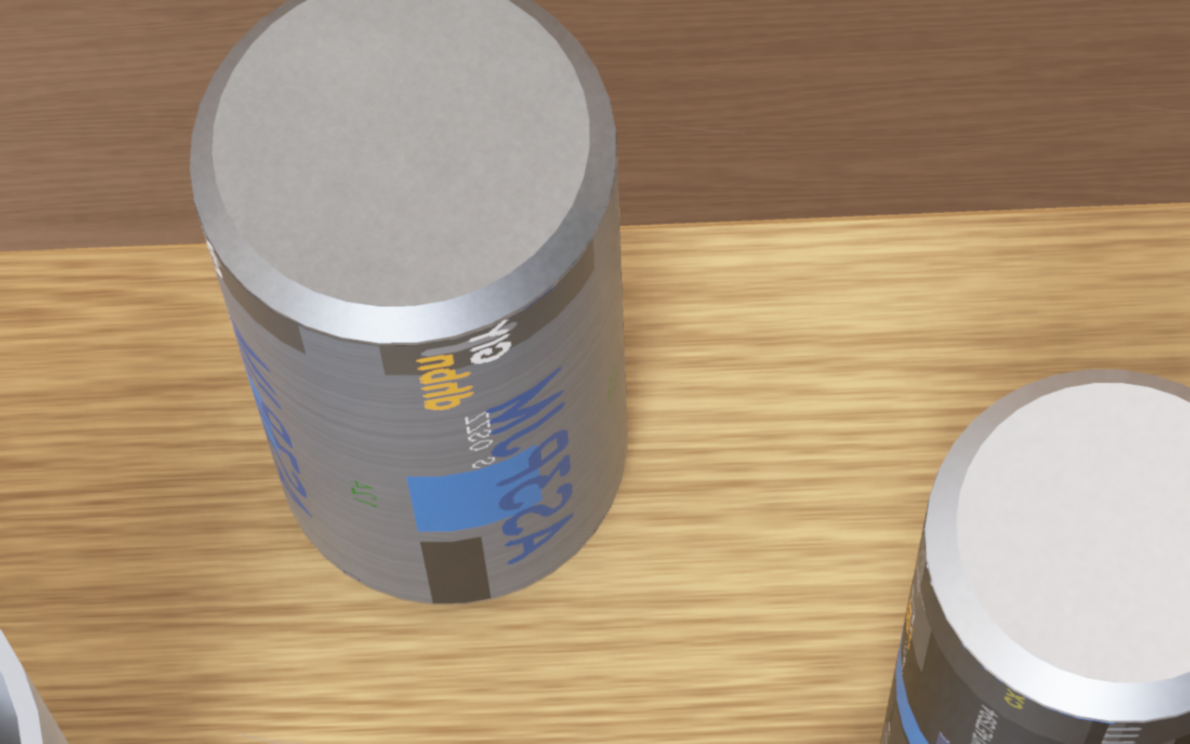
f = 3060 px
i need the depth for the can at (424,283)
I need it in mm. Return JSON.
Answer:
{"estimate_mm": 458}
i need the depth for the spot at pixel (1168,652)
I need it in mm. Return JSON.
Answer:
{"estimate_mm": 419}
i need the depth for the spot at pixel (917,525)
I need it in mm. Return JSON.
Answer:
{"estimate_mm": 571}
i need the depth for the spot at pixel (404,519)
I need it in mm. Return JSON.
Answer:
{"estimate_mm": 525}
